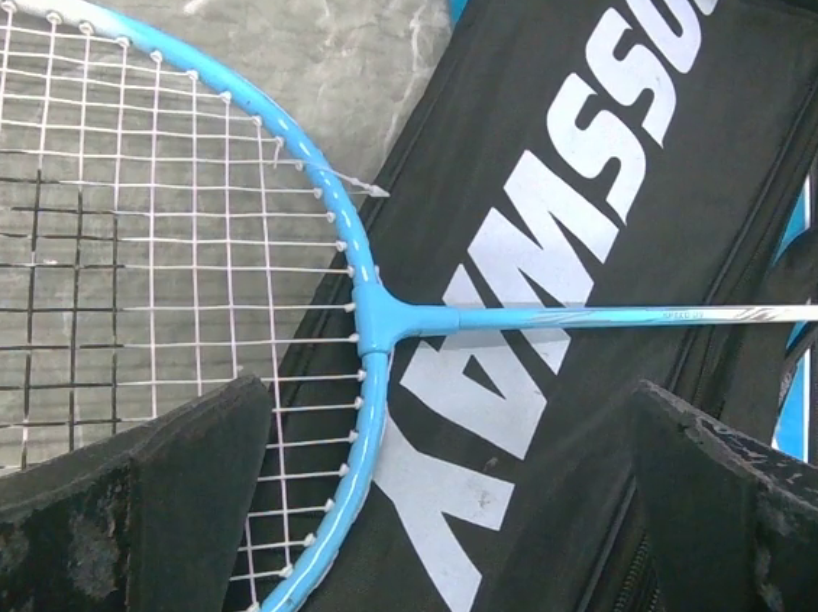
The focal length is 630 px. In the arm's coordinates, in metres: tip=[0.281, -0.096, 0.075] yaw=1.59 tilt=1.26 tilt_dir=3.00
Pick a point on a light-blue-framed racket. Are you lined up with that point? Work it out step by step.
Light-blue-framed racket: pixel (107, 210)
Going straight down, the gripper lands at: (387, 412)
Gap right in the picture: about -0.083 m
Gap up in the picture: about 0.056 m
Picture right, in the arm's axes = (cos(yaw), sin(yaw)) = (cos(1.59), sin(1.59)) = (-0.019, 1.000)
Picture up, in the arm's axes = (-sin(yaw), cos(yaw)) = (-1.000, -0.019)
Move = gap right * picture right + gap up * picture up = -0.083 * (-0.019, 1.000) + 0.056 * (-1.000, -0.019) = (-0.054, -0.084) m
New position = tip + move = (0.281, -0.096) + (-0.054, -0.084) = (0.227, -0.180) m
Length of the move = sqrt((-0.054)^2 + (-0.084)^2) = 0.100 m
Lined up (within 0.02 m)? 0.100 >= 0.02, so no
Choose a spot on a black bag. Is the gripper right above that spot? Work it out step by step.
Black bag: pixel (640, 94)
Going straight down, the gripper lands at: (387, 412)
Gap right in the picture: about 0.100 m
Gap up in the picture: about 0.142 m
Picture right, in the arm's axes = (cos(yaw), sin(yaw)) = (cos(1.59), sin(1.59)) = (-0.019, 1.000)
Picture up, in the arm's axes = (-sin(yaw), cos(yaw)) = (-1.000, -0.019)
Move = gap right * picture right + gap up * picture up = 0.100 * (-0.019, 1.000) + 0.142 * (-1.000, -0.019) = (-0.144, 0.097) m
New position = tip + move = (0.281, -0.096) + (-0.144, 0.097) = (0.137, 0.001) m
Length of the move = sqrt((-0.144)^2 + 0.097^2) = 0.174 m
Lined up (within 0.02 m)? 0.174 >= 0.02, so no
